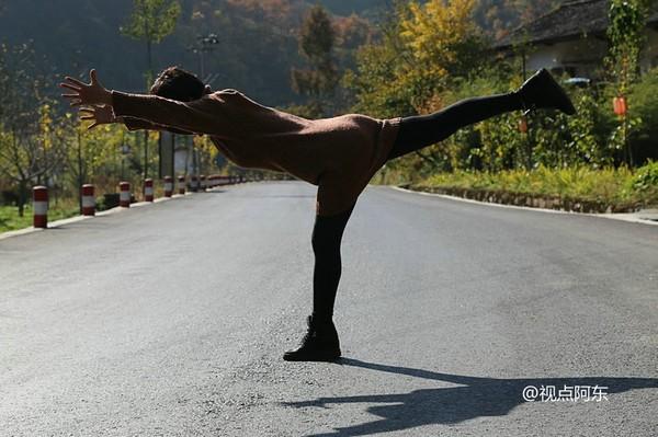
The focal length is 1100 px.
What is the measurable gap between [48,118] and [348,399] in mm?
34816

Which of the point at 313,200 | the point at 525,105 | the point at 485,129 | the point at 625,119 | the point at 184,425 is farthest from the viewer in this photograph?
the point at 485,129

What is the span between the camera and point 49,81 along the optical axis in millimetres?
36156

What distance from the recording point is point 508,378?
16.3 feet

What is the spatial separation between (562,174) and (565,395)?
63.2ft

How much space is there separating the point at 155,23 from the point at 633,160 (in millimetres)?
28216

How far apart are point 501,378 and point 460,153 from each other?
35.3 m

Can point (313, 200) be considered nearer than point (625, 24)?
No

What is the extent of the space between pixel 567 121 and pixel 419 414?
25.0m

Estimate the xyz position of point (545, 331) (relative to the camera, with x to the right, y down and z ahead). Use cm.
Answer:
(124, 65, 629)

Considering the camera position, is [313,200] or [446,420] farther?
[313,200]

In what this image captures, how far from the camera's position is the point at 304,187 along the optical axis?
49500mm

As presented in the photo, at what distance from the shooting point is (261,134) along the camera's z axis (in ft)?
17.4

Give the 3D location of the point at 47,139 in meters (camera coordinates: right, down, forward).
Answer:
(-9.40, -2.64, 36.62)

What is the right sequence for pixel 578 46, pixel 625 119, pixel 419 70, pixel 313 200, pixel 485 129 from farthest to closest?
pixel 419 70
pixel 578 46
pixel 485 129
pixel 313 200
pixel 625 119

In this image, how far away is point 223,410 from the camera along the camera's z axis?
4.38 metres

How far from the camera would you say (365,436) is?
3982 millimetres

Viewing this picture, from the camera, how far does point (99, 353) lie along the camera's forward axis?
5742mm

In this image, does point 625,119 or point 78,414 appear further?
point 625,119

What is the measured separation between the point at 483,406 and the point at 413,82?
48965 millimetres

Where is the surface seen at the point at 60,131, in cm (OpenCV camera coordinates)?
(-894, -289, 3653)

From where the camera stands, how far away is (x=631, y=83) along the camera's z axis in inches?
1057

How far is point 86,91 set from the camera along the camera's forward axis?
17.3 feet
